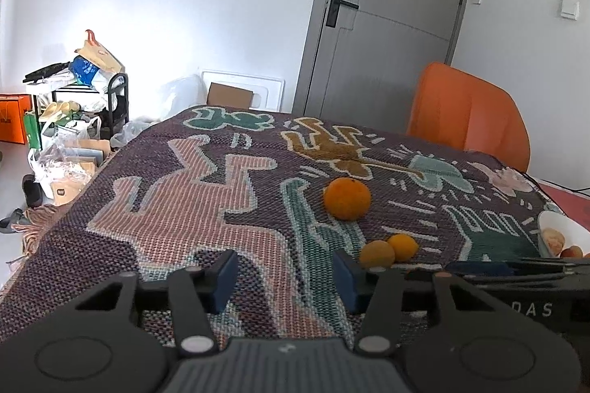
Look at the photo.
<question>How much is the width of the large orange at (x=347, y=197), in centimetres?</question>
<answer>4.4cm</answer>
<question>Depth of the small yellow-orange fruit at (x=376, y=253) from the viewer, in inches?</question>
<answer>8.4in</answer>
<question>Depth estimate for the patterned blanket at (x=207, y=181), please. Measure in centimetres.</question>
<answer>28.7cm</answer>
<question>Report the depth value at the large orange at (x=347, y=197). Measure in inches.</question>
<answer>10.3in</answer>
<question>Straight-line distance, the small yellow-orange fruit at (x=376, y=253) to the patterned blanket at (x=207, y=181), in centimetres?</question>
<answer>17.0cm</answer>
